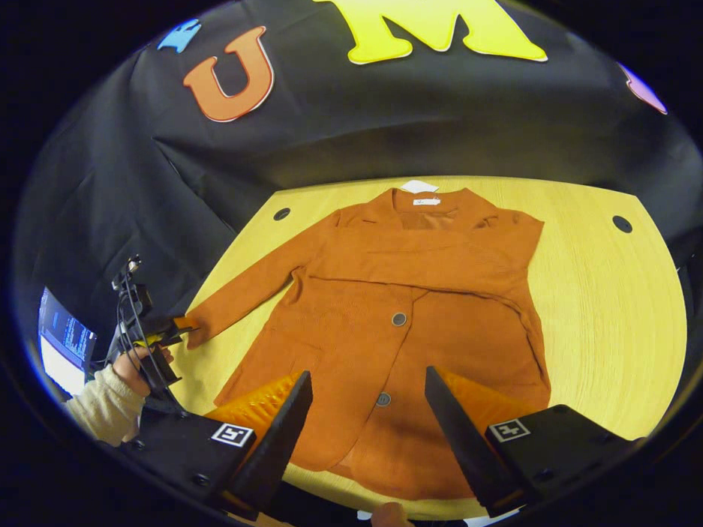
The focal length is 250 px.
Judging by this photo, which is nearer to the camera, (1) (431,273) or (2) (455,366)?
(2) (455,366)

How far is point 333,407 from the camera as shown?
0.262 meters

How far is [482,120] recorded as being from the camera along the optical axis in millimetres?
349

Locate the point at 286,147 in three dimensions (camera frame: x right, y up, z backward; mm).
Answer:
(-180, 354, -563)

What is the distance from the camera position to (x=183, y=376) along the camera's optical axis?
40.1 centimetres

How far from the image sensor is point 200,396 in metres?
0.348

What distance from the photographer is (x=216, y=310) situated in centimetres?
49.7

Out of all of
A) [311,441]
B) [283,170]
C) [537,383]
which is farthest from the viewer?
[283,170]

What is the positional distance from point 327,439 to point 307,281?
0.305 m

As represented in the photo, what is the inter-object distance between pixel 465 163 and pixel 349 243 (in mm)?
350

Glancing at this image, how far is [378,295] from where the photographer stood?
0.362 m

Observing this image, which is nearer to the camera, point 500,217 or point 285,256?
point 500,217

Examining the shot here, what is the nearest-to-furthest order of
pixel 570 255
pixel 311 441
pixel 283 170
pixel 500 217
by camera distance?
pixel 311 441
pixel 570 255
pixel 500 217
pixel 283 170

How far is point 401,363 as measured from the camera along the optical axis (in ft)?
0.901

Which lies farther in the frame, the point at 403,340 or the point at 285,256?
the point at 285,256

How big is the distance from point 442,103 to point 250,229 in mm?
652

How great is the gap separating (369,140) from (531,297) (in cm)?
49.1

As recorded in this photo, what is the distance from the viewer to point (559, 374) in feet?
0.611

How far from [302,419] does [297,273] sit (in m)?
0.370

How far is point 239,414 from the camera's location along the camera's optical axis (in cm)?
8.1

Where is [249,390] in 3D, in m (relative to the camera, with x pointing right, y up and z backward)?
(-0.172, -0.233, -0.317)

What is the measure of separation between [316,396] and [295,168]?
2.114 ft

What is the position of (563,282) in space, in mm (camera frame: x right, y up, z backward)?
(323, -31, -263)
